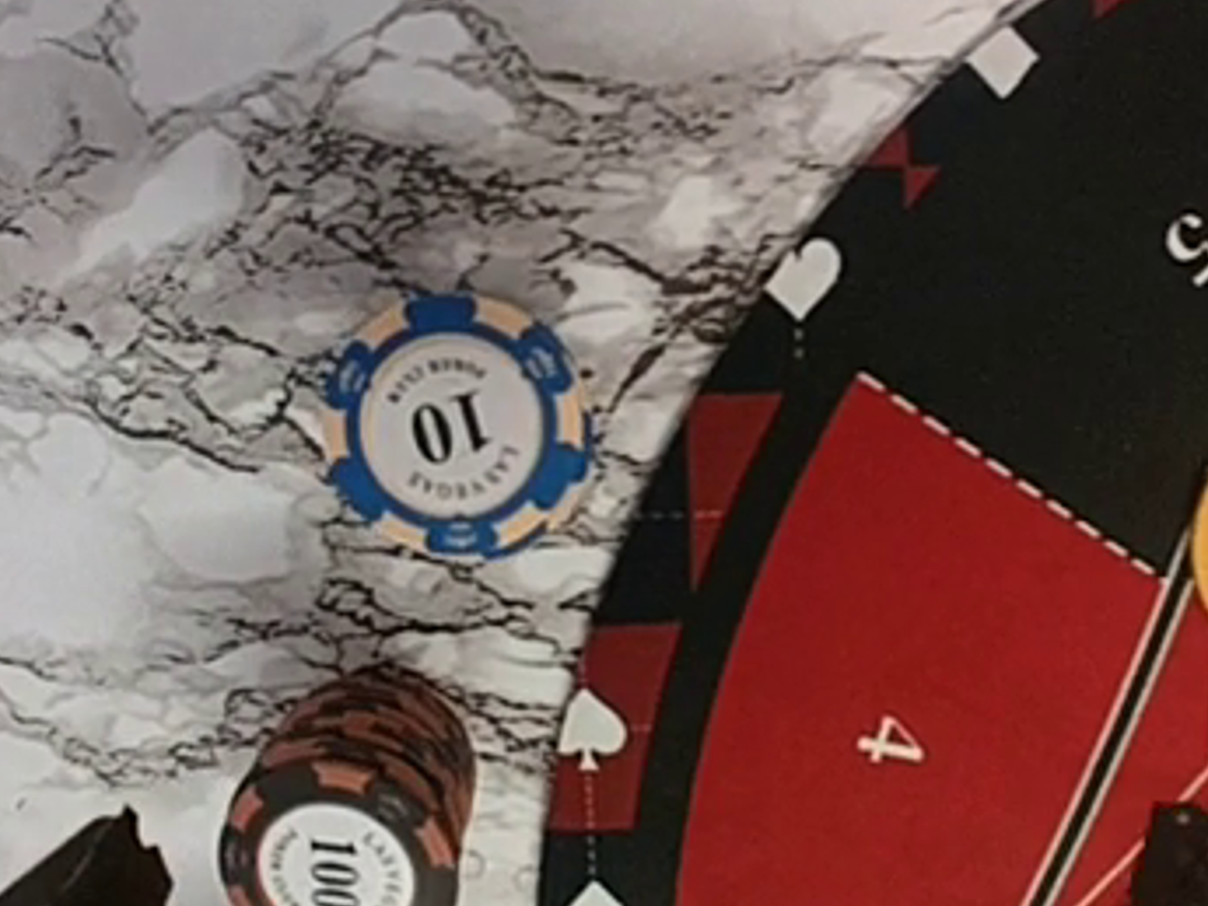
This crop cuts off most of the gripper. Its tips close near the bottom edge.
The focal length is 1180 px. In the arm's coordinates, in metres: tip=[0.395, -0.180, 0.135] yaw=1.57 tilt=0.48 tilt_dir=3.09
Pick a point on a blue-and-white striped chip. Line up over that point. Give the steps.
Blue-and-white striped chip: pixel (460, 439)
Going straight down, the gripper lands at: (633, 597)
Error right in the image ≈ -0.026 m
Error up in the image ≈ 0.034 m
Image right, in the arm's axes = (cos(yaw), sin(yaw)) = (cos(1.57), sin(1.57)) = (0.001, 1.000)
Image up, in the arm's axes = (-sin(yaw), cos(yaw)) = (-1.000, 0.001)
Move = error right × image right + error up × image up = -0.026 × (0.001, 1.000) + 0.034 × (-1.000, 0.001) = (-0.034, -0.026) m
Goal = tip + move = (0.395, -0.180) + (-0.034, -0.026) = (0.361, -0.206) m
Distance to move = √((-0.034)² + (-0.026)²) = 0.043 m
Already lined up (within 0.02 m)? 0.043 ≥ 0.02, so no
